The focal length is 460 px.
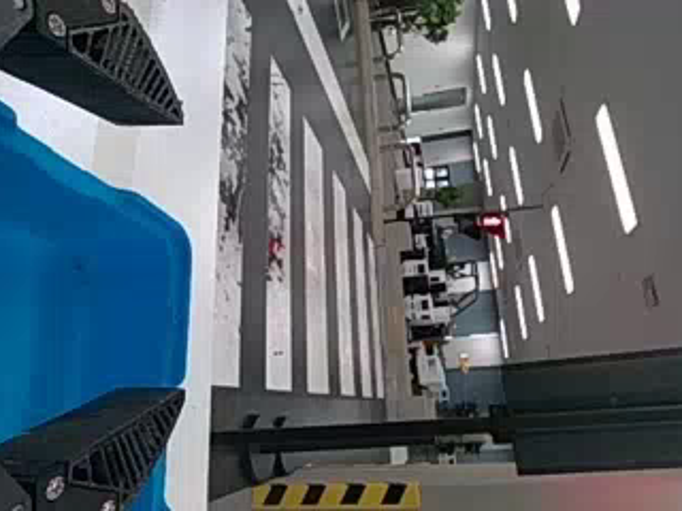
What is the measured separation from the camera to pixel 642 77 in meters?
3.468

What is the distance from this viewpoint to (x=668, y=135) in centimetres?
320.9

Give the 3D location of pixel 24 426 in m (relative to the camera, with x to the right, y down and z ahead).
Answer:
(-0.199, 0.108, 0.293)

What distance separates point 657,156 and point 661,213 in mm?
432

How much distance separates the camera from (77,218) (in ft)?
1.003

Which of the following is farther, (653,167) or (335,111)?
(335,111)

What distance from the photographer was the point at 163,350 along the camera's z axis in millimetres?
337

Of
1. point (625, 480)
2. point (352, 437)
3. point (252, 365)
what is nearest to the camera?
point (352, 437)

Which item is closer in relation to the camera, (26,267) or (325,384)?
(26,267)

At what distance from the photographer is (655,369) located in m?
1.371

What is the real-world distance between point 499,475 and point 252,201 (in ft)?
6.004

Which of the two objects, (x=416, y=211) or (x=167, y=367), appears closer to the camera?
(x=167, y=367)

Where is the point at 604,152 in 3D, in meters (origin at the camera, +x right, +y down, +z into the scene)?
(2.380, -0.937, 4.104)

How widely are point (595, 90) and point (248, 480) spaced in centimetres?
434.0

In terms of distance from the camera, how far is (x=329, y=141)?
4698 millimetres

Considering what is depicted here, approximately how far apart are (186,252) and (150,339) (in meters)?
0.071

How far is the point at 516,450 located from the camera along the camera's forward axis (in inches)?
53.86

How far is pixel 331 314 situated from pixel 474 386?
3793 mm

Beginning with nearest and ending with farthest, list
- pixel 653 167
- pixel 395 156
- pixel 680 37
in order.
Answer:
pixel 680 37, pixel 653 167, pixel 395 156

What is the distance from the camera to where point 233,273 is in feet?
7.431

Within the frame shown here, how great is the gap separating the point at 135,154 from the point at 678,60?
3782 mm

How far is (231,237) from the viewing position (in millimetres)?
2277

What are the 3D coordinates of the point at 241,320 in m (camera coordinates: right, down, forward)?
(-0.487, 0.320, 2.294)
